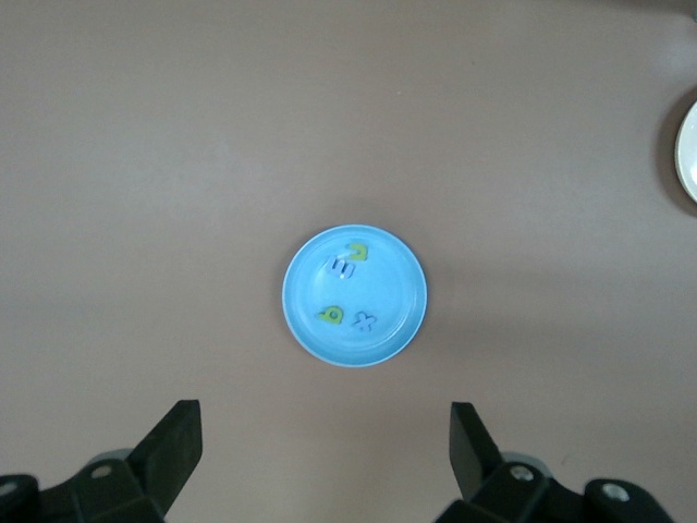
Exceeds 100 mm in width: the blue plate @ column 354, row 283? Answer yes or no. Answer: Yes
For this image, determine the depth of the blue plate @ column 354, row 283. In mm, please. Answer: 606 mm
